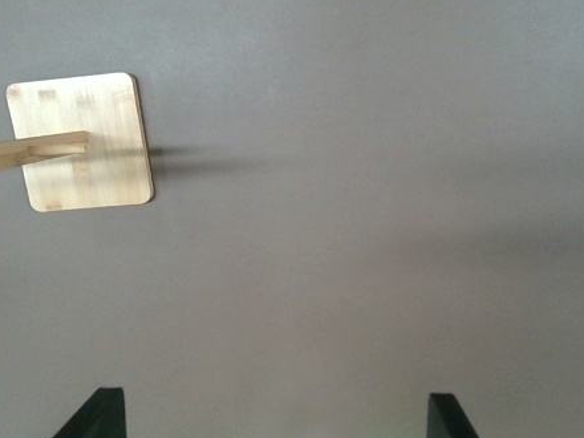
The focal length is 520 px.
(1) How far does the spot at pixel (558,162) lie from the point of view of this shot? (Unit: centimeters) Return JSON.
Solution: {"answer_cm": 61}
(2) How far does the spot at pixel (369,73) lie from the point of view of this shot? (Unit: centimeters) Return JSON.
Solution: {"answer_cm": 61}
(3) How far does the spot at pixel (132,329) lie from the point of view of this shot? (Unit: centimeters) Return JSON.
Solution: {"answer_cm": 71}
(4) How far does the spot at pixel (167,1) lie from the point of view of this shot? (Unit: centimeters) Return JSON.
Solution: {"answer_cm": 61}
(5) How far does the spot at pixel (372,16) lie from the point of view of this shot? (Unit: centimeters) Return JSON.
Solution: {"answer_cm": 59}
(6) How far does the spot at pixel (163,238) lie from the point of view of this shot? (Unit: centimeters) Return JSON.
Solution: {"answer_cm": 67}
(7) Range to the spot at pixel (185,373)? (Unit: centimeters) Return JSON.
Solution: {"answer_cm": 72}
